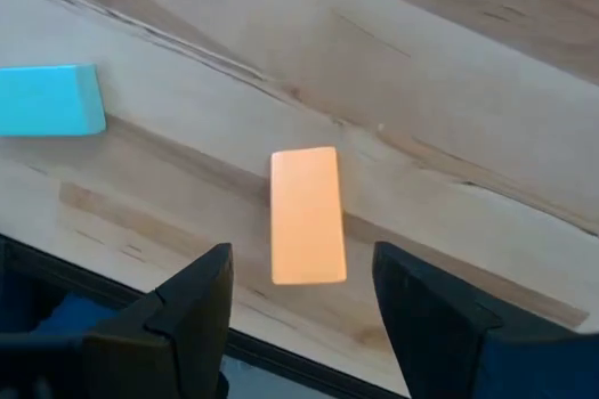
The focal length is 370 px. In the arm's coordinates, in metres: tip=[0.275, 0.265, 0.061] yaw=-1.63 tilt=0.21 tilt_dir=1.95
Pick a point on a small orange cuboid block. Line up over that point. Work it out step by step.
Small orange cuboid block: at (307, 214)
Where the gripper would land: (319, 200)
Error right in the picture ≈ -0.005 m
Error up in the picture ≈ -0.006 m
Picture right, in the arm's axes = (cos(yaw), sin(yaw)) = (cos(-1.63), sin(-1.63)) = (-0.059, -0.998)
Picture up, in the arm's axes = (-sin(yaw), cos(yaw)) = (0.998, -0.059)
Move = error right × picture right + error up × picture up = -0.005 × (-0.059, -0.998) + (-0.006) × (0.998, -0.059) = (-0.006, 0.005) m
New position = tip + move = (0.275, 0.265) + (-0.006, 0.005) = (0.269, 0.270) m
Distance to move = √((-0.006)² + 0.005²) = 0.008 m
Already lined up (within 0.02 m)? 0.008 < 0.02, so yes
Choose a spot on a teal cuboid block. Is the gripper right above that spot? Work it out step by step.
Teal cuboid block: at (25, 99)
Where the gripper would land: (319, 200)
Error right in the picture ≈ -0.130 m
Error up in the picture ≈ 0.031 m
Picture right, in the arm's axes = (cos(yaw), sin(yaw)) = (cos(-1.63), sin(-1.63)) = (-0.059, -0.998)
Picture up, in the arm's axes = (-sin(yaw), cos(yaw)) = (0.998, -0.059)
Move = error right × picture right + error up × picture up = -0.130 × (-0.059, -0.998) + 0.031 × (0.998, -0.059) = (0.039, 0.128) m
New position = tip + move = (0.275, 0.265) + (0.039, 0.128) = (0.314, 0.393) m
Distance to move = √(0.039² + 0.128²) = 0.134 m
Lined up (within 0.02 m)? 0.134 ≥ 0.02, so no
